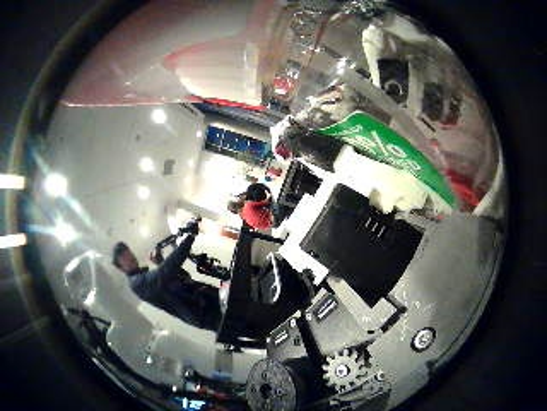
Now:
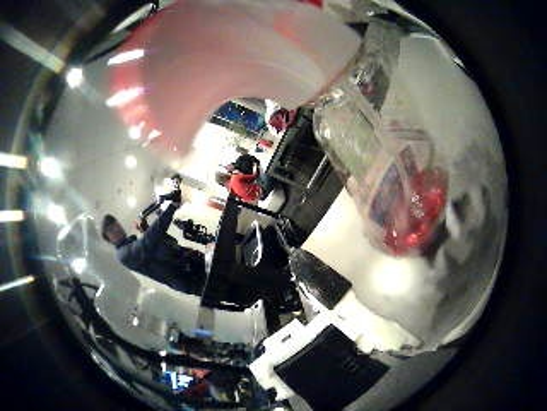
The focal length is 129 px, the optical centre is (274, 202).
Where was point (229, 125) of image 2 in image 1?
[238, 156]
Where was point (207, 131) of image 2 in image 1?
[216, 161]
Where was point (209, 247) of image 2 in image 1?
[223, 282]
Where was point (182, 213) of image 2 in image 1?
[195, 245]
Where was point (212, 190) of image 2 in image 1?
[225, 220]
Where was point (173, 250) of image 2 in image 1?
[187, 285]
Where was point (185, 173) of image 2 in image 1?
[197, 204]
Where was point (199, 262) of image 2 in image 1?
[213, 298]
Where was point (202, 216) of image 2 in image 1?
[216, 247]
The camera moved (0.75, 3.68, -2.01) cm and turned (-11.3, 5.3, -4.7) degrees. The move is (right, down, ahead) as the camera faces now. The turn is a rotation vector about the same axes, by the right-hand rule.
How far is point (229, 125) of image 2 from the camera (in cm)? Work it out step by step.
Same point in image 1: (238, 156)
Lens distortion: too large to triangulate
Depth by eye ≈ 486.1 cm
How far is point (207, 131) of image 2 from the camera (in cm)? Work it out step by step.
Same point in image 1: (216, 161)
Lens distortion: too large to triangulate
Depth by eye ≈ 463.8 cm
